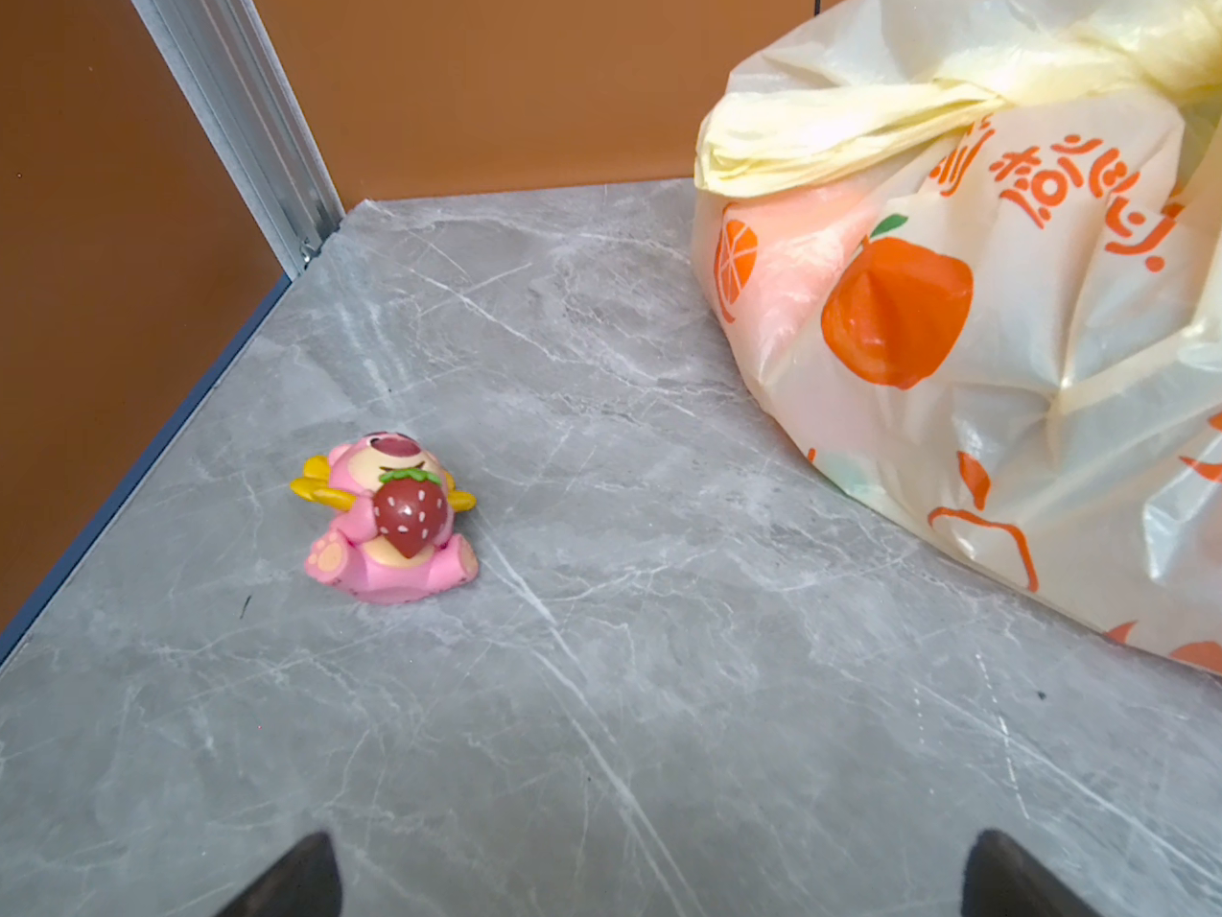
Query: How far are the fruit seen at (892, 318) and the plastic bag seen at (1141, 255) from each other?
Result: About 6 cm.
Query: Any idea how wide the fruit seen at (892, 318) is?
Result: 4 cm wide.
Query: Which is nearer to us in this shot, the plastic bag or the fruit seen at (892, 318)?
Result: The plastic bag is nearer.
